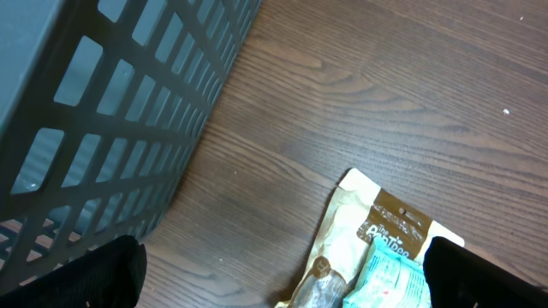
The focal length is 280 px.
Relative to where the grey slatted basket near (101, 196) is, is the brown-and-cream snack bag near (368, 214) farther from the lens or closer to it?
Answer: farther
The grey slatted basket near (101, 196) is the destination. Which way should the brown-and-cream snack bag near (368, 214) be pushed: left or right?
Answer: left
